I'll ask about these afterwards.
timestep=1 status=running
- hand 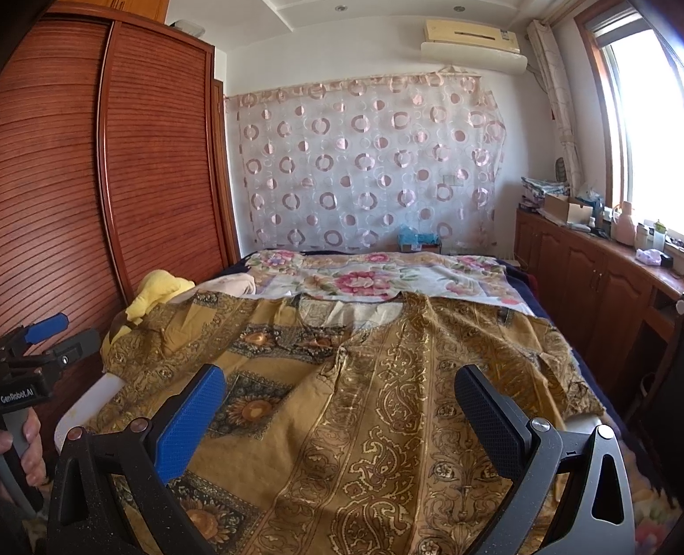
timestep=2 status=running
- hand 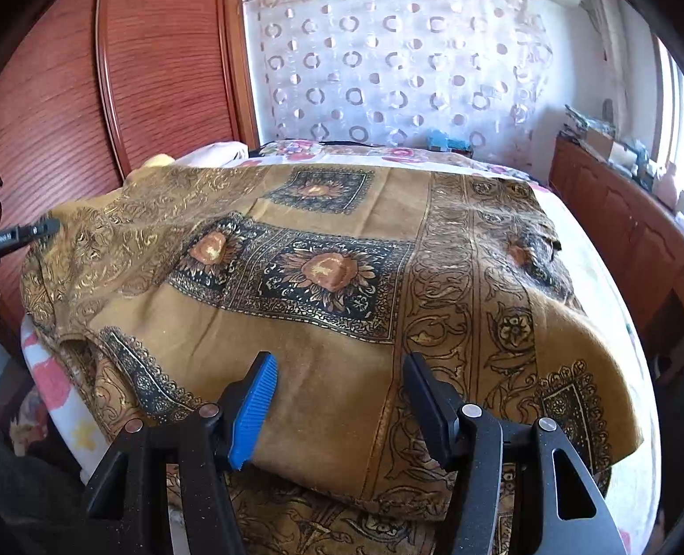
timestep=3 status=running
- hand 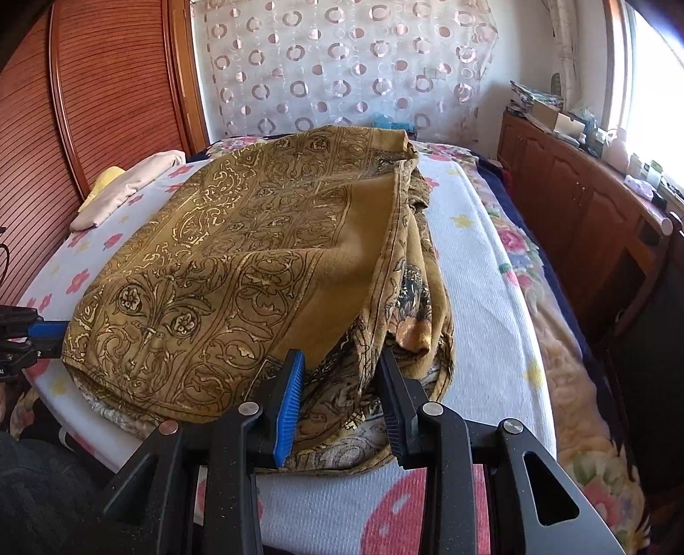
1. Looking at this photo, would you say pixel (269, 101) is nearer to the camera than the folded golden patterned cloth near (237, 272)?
no
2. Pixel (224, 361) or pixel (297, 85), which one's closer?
pixel (224, 361)
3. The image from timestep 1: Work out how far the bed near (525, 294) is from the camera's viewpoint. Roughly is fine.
about 1.0 m
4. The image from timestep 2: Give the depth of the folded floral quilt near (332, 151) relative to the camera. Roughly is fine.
about 1.3 m
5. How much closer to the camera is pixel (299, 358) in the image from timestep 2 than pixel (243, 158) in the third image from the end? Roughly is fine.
1.9 m
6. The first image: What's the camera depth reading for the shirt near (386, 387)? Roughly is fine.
about 0.3 m
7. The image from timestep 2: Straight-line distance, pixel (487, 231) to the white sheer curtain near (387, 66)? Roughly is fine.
about 2.0 m
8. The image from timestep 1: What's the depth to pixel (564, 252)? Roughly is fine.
about 1.2 m
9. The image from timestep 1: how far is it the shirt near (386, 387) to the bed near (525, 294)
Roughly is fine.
about 1.0 m
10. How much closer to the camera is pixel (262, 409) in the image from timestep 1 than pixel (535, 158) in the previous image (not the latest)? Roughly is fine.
1.2 m
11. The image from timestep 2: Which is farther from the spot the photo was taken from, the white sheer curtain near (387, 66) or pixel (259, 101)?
pixel (259, 101)
